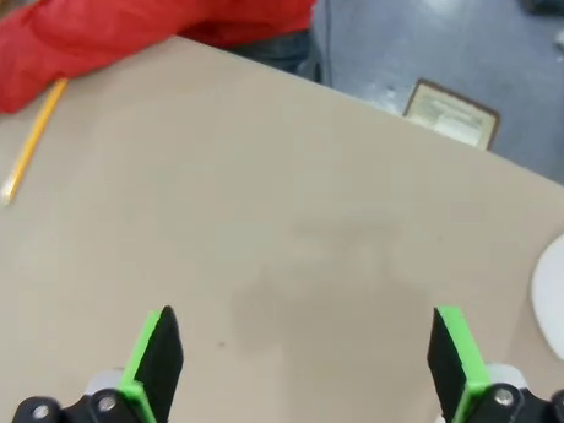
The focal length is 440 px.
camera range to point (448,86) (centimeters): 132.1
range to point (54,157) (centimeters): 41.9
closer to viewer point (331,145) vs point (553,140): point (331,145)
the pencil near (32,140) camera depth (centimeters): 41.9
